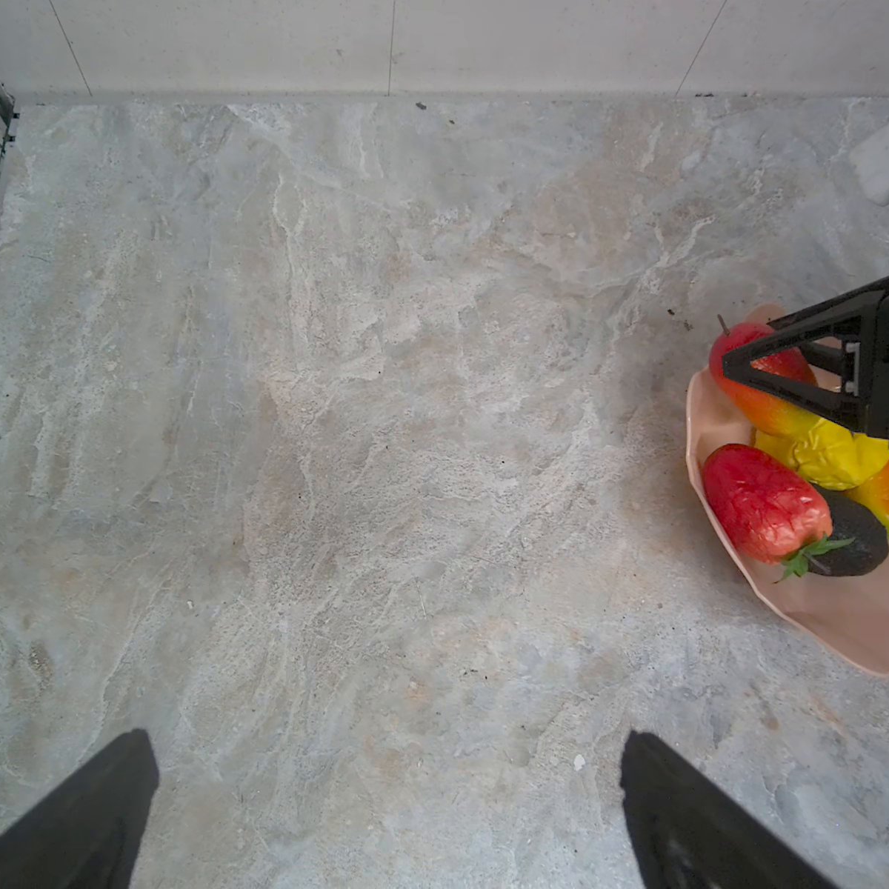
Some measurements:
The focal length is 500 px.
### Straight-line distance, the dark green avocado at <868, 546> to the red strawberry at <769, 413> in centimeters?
10.0

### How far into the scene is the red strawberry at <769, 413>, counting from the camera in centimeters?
36.0

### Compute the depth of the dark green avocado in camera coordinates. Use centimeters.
33.0

